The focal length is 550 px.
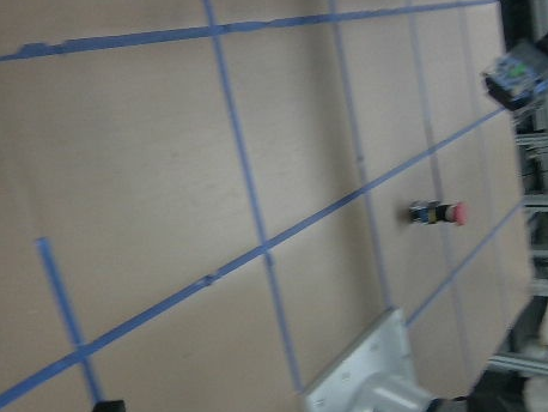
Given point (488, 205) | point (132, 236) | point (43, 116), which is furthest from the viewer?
point (488, 205)

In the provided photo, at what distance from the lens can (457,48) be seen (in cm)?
107.1

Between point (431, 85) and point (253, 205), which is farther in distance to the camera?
point (431, 85)

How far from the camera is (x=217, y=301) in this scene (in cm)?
57.1

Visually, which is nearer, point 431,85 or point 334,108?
point 334,108

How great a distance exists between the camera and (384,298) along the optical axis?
2.780 feet

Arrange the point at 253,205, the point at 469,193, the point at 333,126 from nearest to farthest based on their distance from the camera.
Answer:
the point at 253,205 → the point at 333,126 → the point at 469,193

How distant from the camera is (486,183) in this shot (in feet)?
3.90

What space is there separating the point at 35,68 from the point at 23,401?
0.830ft

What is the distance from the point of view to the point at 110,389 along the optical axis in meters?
0.47

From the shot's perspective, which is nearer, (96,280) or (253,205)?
(96,280)

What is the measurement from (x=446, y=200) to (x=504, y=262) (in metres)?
0.35

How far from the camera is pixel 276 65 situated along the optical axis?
646 mm

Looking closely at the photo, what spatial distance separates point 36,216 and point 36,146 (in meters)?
0.05

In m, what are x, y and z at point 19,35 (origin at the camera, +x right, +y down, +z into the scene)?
(-0.190, -0.128, 0.408)

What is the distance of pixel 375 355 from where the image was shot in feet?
2.61

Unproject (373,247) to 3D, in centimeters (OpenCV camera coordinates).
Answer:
(14.7, 6.1, 82.3)

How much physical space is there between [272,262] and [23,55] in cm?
34.7

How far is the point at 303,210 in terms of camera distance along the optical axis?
685mm

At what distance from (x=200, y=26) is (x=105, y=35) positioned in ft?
0.38

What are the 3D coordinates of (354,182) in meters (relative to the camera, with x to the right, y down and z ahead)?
(0.112, -0.032, 0.777)

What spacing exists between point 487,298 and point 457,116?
400 millimetres

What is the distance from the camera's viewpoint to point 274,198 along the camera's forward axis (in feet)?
2.10
